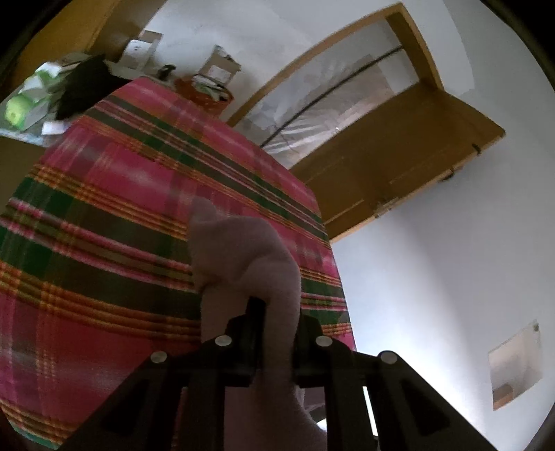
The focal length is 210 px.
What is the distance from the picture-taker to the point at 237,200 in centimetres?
43.3

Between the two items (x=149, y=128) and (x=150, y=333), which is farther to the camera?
(x=149, y=128)

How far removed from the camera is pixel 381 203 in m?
1.140

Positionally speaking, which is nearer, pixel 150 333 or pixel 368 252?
pixel 150 333

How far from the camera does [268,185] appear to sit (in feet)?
1.880

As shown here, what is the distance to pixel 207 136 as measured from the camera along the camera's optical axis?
0.463 metres

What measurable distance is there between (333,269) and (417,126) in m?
1.346

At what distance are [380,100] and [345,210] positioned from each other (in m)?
1.242

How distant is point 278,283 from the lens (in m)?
0.109

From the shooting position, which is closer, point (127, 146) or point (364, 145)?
point (127, 146)

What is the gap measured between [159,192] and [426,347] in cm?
140.3

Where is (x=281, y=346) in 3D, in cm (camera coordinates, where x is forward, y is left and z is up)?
(9.1, -0.3, -4.8)

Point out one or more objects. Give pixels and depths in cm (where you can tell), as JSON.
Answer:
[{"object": "open wooden door", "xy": [399, 163], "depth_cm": 114.0}, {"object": "pale pink garment", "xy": [239, 250]}, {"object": "cluttered side table", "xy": [35, 101]}]

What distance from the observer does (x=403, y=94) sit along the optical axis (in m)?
1.331

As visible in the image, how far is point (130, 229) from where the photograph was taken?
0.754 feet

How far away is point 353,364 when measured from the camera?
2.56 inches

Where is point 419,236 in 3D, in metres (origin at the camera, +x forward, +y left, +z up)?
(1.140, -0.921, 0.042)

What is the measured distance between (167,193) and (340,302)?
0.515 metres
